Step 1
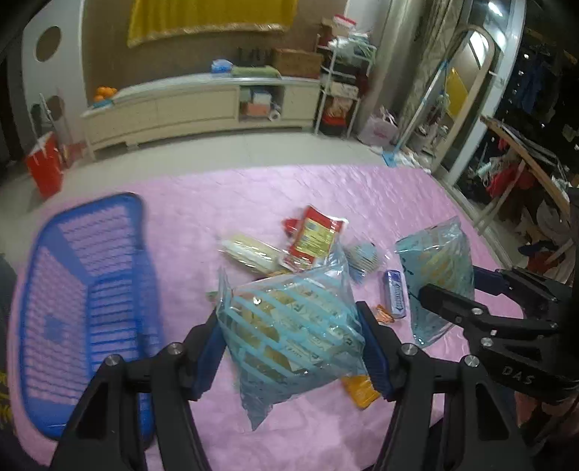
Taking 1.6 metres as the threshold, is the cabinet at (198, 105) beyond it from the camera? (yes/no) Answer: no
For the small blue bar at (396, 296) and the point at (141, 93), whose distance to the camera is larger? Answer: That would be the point at (141, 93).
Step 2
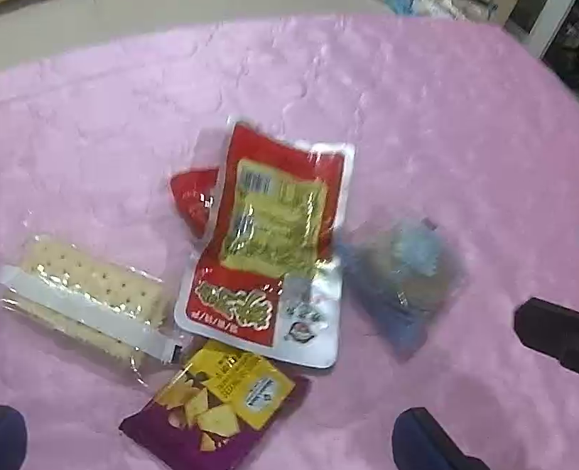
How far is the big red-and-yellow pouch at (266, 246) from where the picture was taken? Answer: I'd estimate 0.232 metres.
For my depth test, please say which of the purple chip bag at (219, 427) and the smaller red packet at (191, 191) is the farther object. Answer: The more distant is the smaller red packet.
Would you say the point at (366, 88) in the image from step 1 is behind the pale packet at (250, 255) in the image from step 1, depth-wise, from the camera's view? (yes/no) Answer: yes
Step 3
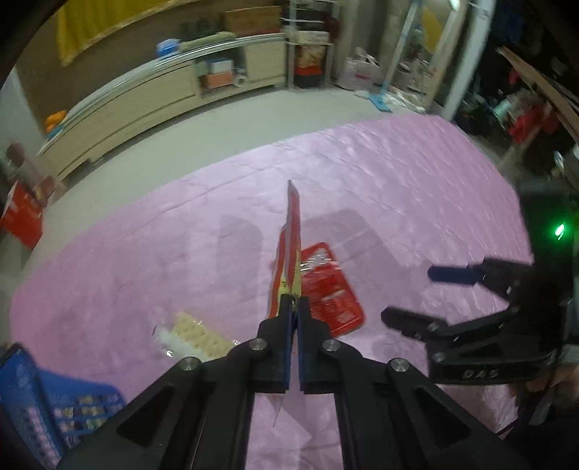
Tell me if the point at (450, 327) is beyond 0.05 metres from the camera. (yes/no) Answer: yes
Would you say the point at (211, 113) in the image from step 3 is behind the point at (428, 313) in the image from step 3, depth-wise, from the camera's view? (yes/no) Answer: yes
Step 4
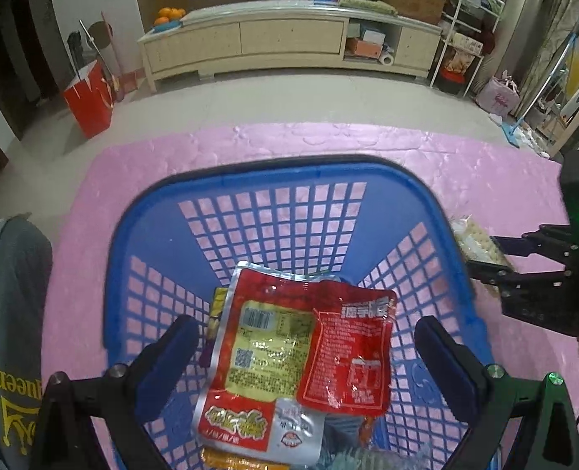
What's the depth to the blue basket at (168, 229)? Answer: Looks like 0.141 metres.
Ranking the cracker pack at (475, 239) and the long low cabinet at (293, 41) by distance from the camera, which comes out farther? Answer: It would be the long low cabinet.
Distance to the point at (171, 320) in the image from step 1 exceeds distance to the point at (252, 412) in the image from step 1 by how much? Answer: 0.155 metres behind.
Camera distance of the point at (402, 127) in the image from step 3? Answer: Roughly 0.355 metres from the viewpoint.
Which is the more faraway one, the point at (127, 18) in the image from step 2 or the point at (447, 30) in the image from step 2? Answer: The point at (127, 18) in the image from step 2 sits farther back.
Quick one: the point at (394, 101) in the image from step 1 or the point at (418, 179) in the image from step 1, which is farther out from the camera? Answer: The point at (394, 101) in the image from step 1, I'd say.
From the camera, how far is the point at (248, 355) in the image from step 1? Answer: I'd estimate 0.092 metres.
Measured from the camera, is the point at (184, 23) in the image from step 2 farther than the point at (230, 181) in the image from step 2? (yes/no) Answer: yes
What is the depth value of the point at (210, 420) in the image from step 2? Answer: 0.178 metres.
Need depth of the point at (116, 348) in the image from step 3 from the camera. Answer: It's 0.165 metres away.
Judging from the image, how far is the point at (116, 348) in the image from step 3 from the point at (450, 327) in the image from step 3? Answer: It comes to 0.298 metres.
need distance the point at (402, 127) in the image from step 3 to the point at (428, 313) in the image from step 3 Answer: My estimate is 0.348 metres.
